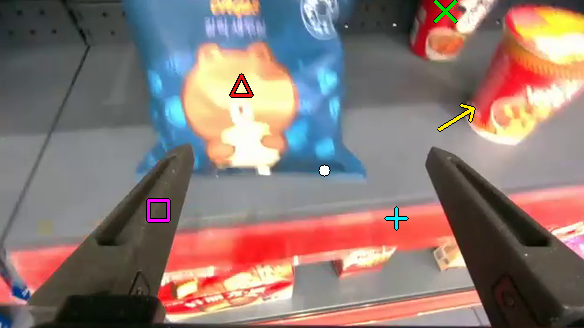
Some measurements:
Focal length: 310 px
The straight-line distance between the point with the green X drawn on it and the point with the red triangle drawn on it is 29.1 cm.
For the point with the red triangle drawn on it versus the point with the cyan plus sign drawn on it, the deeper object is the point with the cyan plus sign drawn on it.
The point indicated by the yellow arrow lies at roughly 33.4 cm from the camera.
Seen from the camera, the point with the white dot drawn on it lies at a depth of 29.2 cm.
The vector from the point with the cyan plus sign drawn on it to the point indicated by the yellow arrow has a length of 16.3 cm.
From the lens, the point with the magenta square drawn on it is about 9.0 cm away.
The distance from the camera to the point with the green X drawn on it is 36.6 cm.
